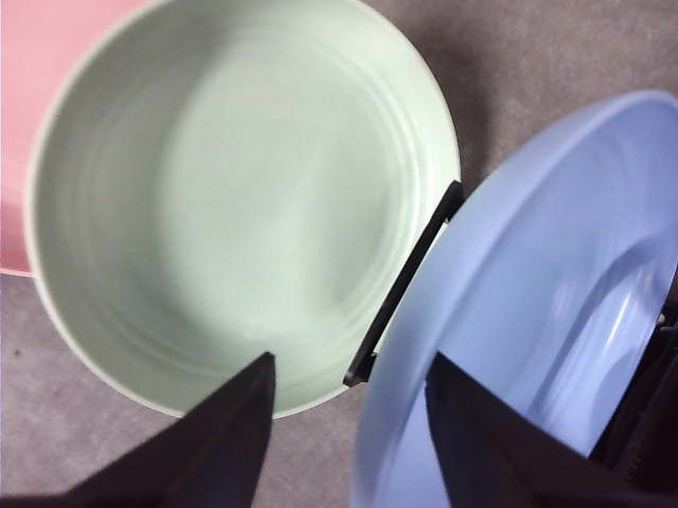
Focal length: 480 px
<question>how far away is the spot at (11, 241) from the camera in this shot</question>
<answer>Close to 263 millimeters.</answer>
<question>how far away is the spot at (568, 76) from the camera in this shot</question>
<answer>Close to 284 millimeters.</answer>
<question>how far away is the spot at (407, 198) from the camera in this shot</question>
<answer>Close to 262 millimeters.</answer>
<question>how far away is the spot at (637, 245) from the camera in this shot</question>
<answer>Close to 196 millimeters.</answer>
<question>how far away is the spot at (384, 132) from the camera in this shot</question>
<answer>Close to 251 millimeters.</answer>
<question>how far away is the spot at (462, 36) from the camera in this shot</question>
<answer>Close to 300 millimeters.</answer>
